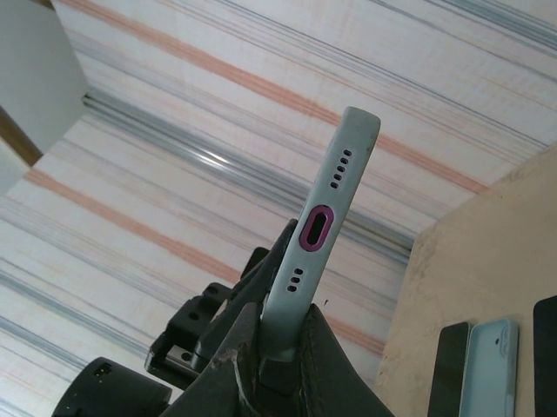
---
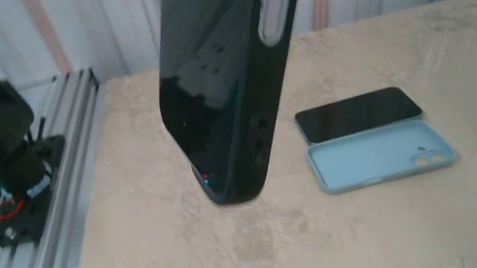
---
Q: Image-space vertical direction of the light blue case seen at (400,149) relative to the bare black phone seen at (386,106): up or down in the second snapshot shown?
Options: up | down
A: down
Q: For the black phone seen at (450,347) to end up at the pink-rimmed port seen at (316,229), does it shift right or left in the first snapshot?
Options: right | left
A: left
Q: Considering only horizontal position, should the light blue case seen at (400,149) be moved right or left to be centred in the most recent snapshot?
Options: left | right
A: left
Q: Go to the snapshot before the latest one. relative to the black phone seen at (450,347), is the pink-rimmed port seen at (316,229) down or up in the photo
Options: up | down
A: up
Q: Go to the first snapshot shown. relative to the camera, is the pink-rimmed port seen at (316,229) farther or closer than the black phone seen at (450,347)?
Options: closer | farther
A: closer
